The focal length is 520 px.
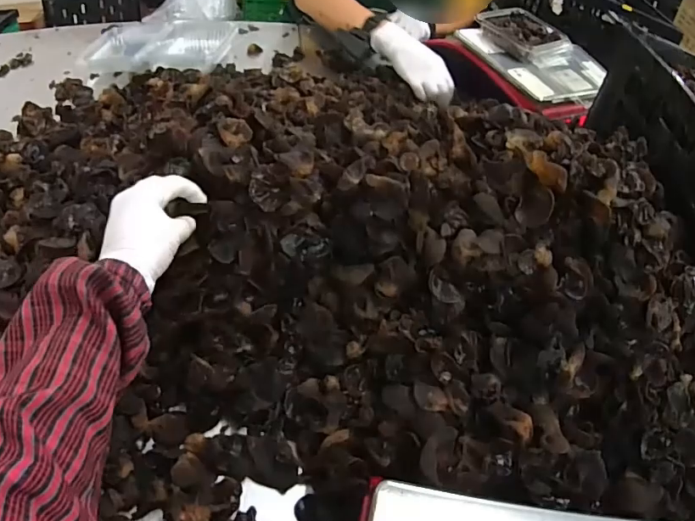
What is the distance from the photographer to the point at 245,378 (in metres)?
0.466

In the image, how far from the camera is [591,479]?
0.423m

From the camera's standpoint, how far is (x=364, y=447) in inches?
16.85

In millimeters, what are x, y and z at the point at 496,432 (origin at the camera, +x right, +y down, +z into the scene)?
(139, 151, 442)

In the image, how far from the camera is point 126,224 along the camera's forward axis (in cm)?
38.5

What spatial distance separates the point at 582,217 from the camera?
45.4 cm

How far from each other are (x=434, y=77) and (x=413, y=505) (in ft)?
2.210

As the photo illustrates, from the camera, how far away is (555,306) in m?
0.437

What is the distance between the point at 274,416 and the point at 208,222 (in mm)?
190

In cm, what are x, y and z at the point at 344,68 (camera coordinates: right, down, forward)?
(0.2, -34.0, 88.3)

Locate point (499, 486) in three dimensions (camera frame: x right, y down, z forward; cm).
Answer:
(14.2, 19.7, 42.3)

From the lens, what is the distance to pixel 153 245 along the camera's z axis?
38.0 centimetres

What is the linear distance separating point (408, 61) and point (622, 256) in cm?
50.8

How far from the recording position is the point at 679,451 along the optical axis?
43.5cm

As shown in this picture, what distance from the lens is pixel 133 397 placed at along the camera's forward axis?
43.6 cm
